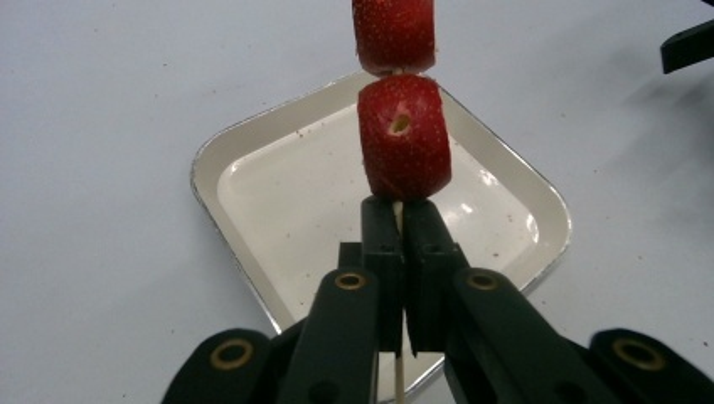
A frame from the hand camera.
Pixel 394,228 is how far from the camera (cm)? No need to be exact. approx. 9 centimeters
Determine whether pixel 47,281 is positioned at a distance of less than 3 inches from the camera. no
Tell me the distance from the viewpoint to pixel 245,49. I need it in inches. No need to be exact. approx. 10 inches
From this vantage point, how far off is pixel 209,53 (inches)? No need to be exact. approx. 10 inches
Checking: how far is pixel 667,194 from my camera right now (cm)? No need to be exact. approx. 22 centimeters
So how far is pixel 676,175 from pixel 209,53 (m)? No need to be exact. approx. 0.31 meters
